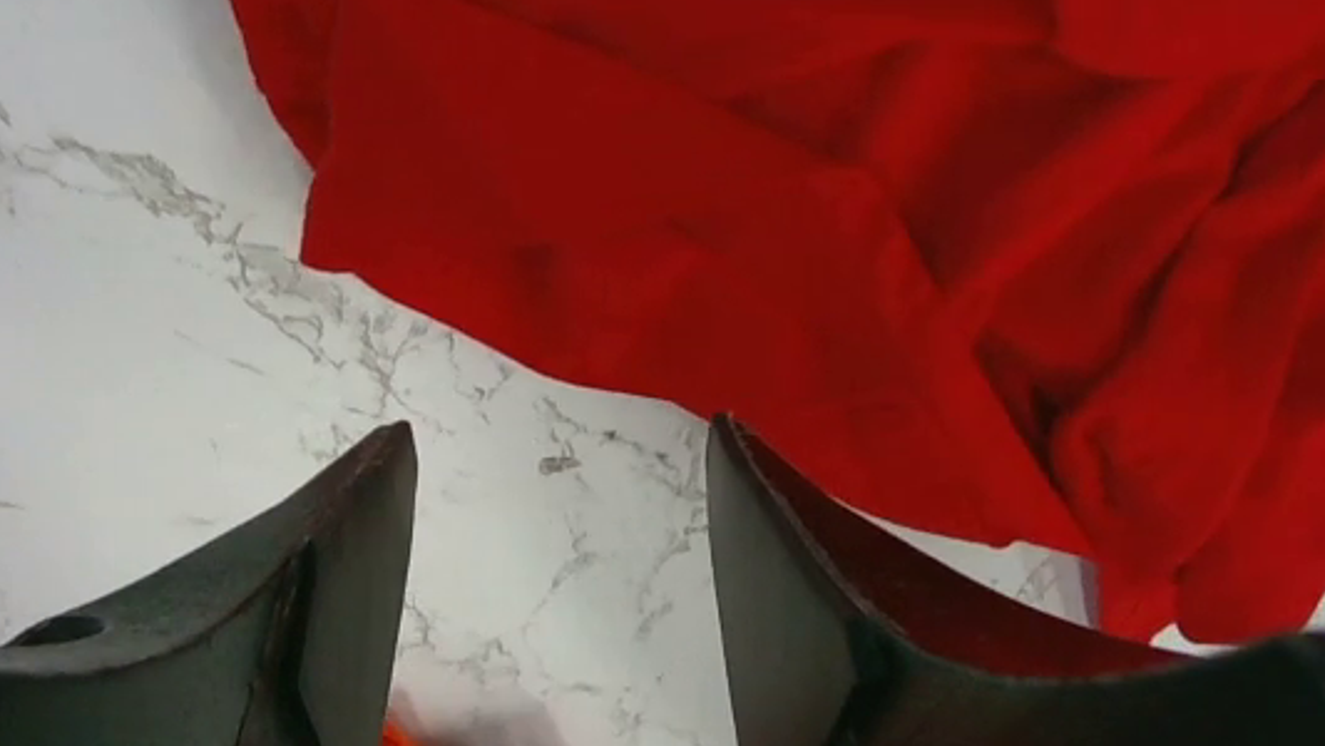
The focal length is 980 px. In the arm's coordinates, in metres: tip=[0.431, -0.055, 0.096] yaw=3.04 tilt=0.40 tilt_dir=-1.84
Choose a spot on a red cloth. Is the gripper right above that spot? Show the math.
Red cloth: at (801, 145)
Spot straight below the gripper: (539, 284)
Error right in the picture ≈ 0.055 m
Error up in the picture ≈ 0.024 m
Picture right, in the arm's axes = (cos(yaw), sin(yaw)) = (cos(3.04), sin(3.04)) = (-0.995, 0.101)
Picture up, in the arm's axes = (-sin(yaw), cos(yaw)) = (-0.101, -0.995)
Move = error right × picture right + error up × picture up = 0.055 × (-0.995, 0.101) + 0.024 × (-0.101, -0.995) = (-0.057, -0.018) m
Target = tip + move = (0.431, -0.055) + (-0.057, -0.018) = (0.374, -0.073) m
Length of the move = √((-0.057)² + (-0.018)²) = 0.060 m
Lined up (within 0.02 m)? 0.060 ≥ 0.02, so no
